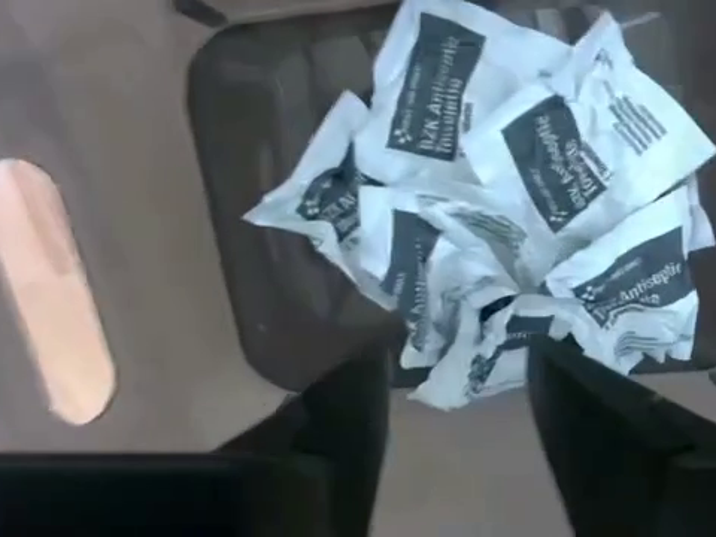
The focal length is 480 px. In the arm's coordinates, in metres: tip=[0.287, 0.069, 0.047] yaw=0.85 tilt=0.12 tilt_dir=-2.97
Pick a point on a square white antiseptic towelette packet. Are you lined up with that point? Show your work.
Square white antiseptic towelette packet: at (589, 143)
Going straight down, the gripper lands at: (459, 313)
Offset right in the picture ≈ 0.033 m
Offset up in the picture ≈ 0.045 m
Picture right, in the arm's axes = (cos(yaw), sin(yaw)) = (cos(0.85), sin(0.85)) = (0.660, 0.751)
Picture up, in the arm's axes = (-sin(yaw), cos(yaw)) = (-0.751, 0.660)
Move = offset right · picture right + offset up · picture up = 0.033 · (0.660, 0.751) + 0.045 · (-0.751, 0.660) = (-0.012, 0.054) m
Goal = tip + move = (0.287, 0.069) + (-0.012, 0.054) = (0.275, 0.123) m
Length of the move = √((-0.012)² + 0.054²) = 0.055 m
Lined up (within 0.02 m)? 0.055 ≥ 0.02, so no
